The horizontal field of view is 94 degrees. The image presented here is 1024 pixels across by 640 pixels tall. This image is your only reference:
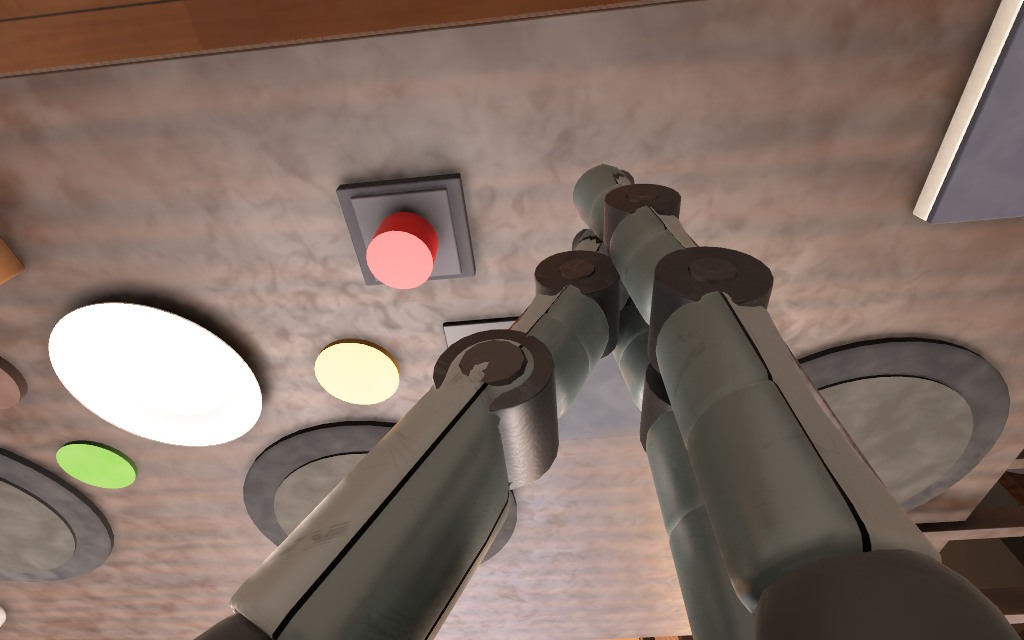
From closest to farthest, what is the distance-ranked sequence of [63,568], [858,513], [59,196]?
[858,513] → [59,196] → [63,568]

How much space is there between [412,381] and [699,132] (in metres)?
0.398

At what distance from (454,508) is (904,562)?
0.045 metres

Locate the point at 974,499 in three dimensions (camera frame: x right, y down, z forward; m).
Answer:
(0.697, 0.270, 0.720)

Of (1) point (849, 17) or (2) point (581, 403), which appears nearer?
(1) point (849, 17)

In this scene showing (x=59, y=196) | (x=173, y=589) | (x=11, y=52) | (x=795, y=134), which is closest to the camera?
(x=795, y=134)

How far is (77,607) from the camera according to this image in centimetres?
90.2

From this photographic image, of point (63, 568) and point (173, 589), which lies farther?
point (173, 589)

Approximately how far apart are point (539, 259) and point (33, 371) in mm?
602

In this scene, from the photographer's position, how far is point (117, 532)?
2.475ft

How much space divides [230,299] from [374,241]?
0.214 metres

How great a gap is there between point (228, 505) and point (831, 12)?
907 mm

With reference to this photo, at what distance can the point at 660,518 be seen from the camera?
29.25 inches

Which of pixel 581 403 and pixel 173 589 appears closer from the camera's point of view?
pixel 581 403

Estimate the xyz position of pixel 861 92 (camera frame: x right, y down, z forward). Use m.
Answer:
(0.284, -0.185, 0.388)

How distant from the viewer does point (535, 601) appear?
0.902m

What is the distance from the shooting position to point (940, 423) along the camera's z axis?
0.594m

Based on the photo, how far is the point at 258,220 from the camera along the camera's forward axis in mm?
449

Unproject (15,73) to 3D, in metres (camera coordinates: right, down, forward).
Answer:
(-0.407, -0.202, 0.392)

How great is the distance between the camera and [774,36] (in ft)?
1.195

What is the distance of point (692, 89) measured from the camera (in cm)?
38.5

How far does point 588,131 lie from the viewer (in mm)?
404

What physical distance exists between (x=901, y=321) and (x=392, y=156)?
1.837 ft
